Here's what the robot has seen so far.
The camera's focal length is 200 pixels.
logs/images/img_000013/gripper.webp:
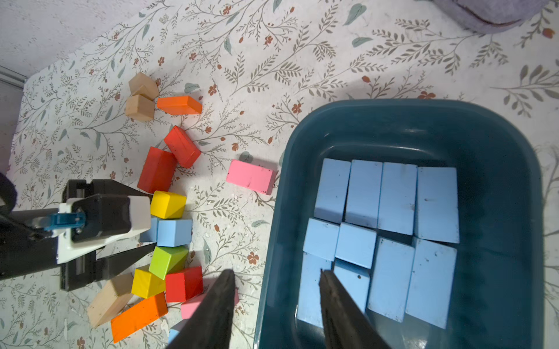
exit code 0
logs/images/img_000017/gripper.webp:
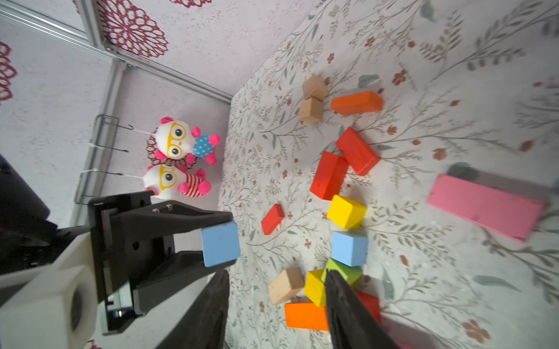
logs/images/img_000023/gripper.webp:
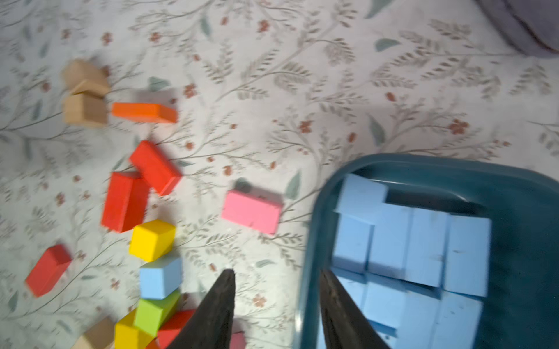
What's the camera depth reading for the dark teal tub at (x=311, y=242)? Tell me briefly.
Around 13.7 cm.
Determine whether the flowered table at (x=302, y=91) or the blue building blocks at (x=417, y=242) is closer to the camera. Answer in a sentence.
Pretty sure it's the blue building blocks.
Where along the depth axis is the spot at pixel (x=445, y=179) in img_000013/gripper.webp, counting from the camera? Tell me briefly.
17.2 cm.
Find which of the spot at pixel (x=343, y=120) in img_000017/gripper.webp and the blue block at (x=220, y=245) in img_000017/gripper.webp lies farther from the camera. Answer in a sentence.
The spot at pixel (x=343, y=120) in img_000017/gripper.webp lies farther out.
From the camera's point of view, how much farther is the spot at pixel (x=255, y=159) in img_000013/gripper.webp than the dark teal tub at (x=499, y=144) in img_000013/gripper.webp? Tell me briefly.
12.1 cm behind.
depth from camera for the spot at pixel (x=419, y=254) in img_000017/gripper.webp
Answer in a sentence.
The camera is 19.0 cm from the spot at pixel (x=419, y=254) in img_000017/gripper.webp.
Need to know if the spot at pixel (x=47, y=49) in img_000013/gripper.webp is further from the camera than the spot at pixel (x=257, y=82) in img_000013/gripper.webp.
yep
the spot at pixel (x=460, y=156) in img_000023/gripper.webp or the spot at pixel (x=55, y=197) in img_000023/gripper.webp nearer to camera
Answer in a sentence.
The spot at pixel (x=460, y=156) in img_000023/gripper.webp is in front.
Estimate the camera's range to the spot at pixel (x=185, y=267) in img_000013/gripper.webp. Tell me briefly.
26.7 cm.
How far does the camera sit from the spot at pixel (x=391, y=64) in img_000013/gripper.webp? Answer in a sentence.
That's 22.1 cm.
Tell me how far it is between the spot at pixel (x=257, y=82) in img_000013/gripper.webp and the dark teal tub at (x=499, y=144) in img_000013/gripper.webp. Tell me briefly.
About 25.4 cm, straight-line.
